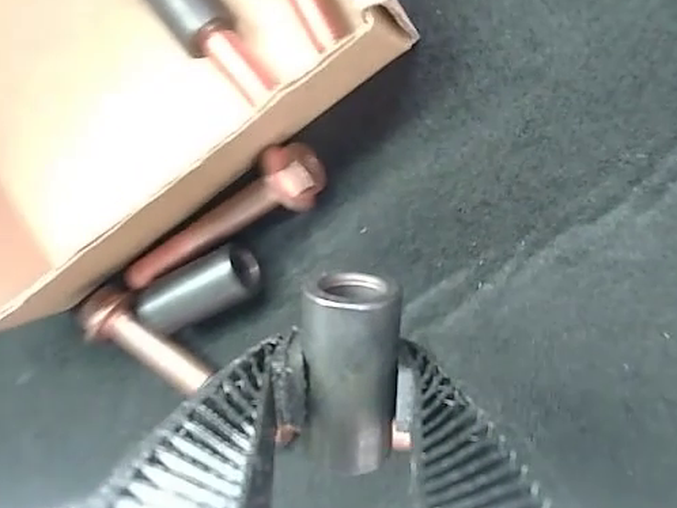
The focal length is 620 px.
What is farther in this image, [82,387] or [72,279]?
[82,387]

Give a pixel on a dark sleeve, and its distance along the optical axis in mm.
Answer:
(350,370), 115 mm

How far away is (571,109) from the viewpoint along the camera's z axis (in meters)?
0.15

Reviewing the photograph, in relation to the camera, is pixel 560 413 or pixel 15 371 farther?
pixel 15 371

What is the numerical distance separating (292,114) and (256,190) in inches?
1.12

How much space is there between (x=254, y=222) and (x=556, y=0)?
0.331 ft

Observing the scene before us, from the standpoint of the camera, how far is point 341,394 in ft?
0.38

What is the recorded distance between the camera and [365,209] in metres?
0.18

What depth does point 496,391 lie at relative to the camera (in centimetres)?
17.5

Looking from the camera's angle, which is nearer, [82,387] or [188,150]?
[188,150]

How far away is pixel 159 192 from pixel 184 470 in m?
0.08

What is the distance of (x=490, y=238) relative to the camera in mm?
166

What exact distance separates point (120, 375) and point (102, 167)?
73 mm

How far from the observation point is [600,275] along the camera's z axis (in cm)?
15.8

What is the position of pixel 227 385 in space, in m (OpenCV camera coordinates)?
(-0.020, 0.023, 0.110)

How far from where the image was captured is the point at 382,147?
17.1 cm

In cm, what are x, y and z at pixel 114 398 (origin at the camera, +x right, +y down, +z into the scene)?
(-7.9, 5.1, 22.2)

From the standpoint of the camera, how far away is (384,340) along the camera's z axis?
115 millimetres
